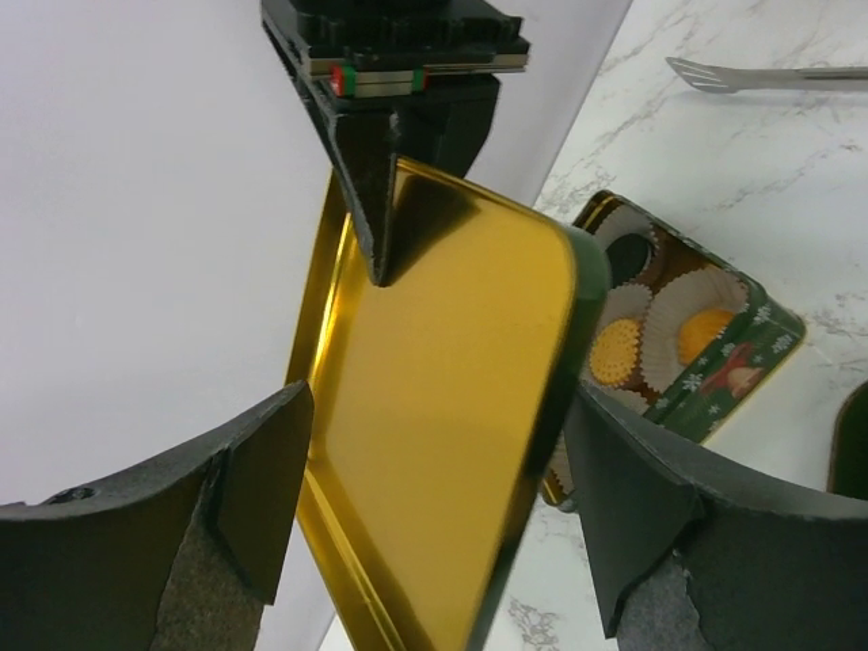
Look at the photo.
Q1. Scanning sideways across the image, starting from which edge, left or right, would the orange cookie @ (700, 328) turn up sooner?
A1. right

Q2. If the orange cookie and the gold lid swapped places, which one would move rightward in the picture, the orange cookie or the gold lid?
A2. the gold lid

